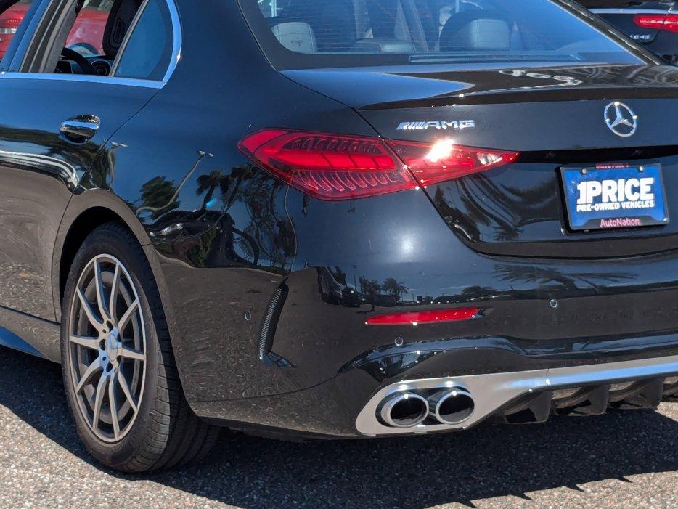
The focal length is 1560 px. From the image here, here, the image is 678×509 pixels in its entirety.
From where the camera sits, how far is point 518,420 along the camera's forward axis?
4.08 meters

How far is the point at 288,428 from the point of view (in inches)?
159

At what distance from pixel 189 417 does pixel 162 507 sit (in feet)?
0.84

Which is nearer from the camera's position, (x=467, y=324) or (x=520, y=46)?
(x=467, y=324)

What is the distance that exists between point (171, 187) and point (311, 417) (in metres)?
0.77

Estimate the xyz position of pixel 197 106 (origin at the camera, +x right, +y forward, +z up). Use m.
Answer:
(-0.39, 4.32, 0.41)

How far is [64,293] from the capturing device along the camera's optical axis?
4830 millimetres

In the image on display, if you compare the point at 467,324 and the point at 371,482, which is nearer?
the point at 467,324

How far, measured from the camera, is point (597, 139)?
4.00m

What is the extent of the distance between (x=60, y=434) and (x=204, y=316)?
1.09m

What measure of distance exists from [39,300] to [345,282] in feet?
5.09

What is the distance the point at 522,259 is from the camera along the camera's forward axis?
12.9ft

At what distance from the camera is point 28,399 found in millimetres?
5454

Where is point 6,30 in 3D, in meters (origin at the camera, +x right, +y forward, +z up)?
(-1.33, 6.19, 0.90)

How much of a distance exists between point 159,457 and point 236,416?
1.41 feet

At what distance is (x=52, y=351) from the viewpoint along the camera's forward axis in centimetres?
500

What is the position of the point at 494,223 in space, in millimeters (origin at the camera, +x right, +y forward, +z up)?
(390, 3916, 78)

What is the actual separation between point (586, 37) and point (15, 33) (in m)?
2.01

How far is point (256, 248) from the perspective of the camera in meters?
3.98

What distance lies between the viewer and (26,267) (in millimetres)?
5046
